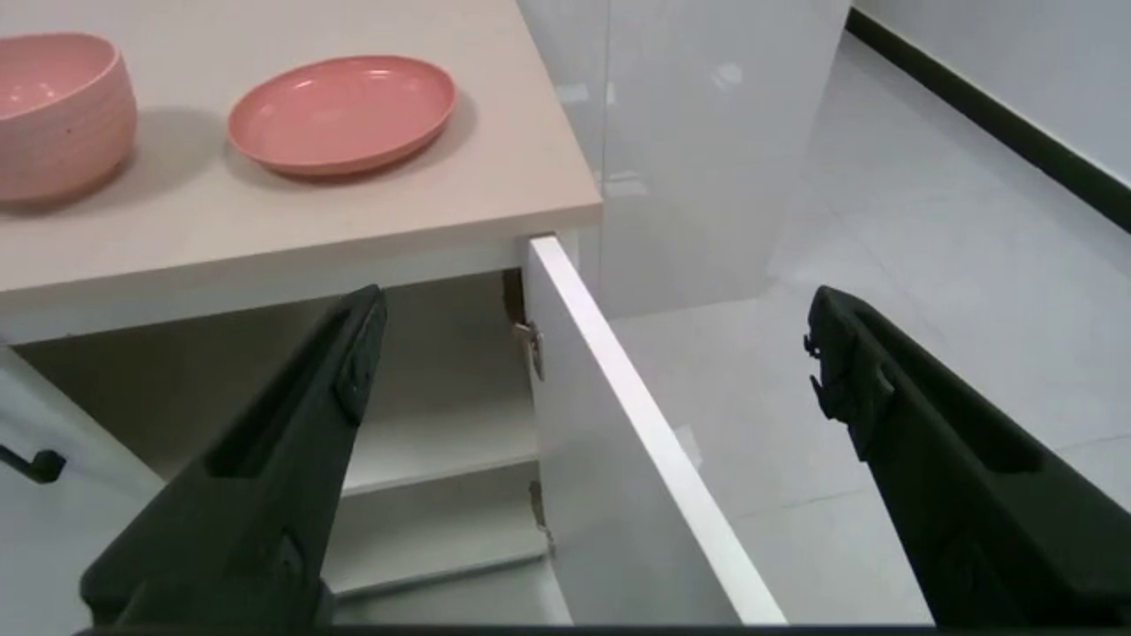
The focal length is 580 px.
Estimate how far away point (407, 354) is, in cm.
73.5
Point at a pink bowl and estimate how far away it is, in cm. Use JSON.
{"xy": [68, 106], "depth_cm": 34.3}
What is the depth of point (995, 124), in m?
1.643
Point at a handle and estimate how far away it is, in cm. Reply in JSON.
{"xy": [41, 469], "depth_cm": 45.6}
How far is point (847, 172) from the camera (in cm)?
158.0
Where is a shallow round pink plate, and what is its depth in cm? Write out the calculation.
Location: (347, 113)
Opposite edges: (228, 129), (454, 103)
Span in pixels = √((454 − 228)² + (129 − 103)²) = 227 px
Actual span ≈ 16.4 cm
Depth = focal length × actual span ÷ span in pixels = 580 × 16.4 ÷ 227 = 41.9 cm
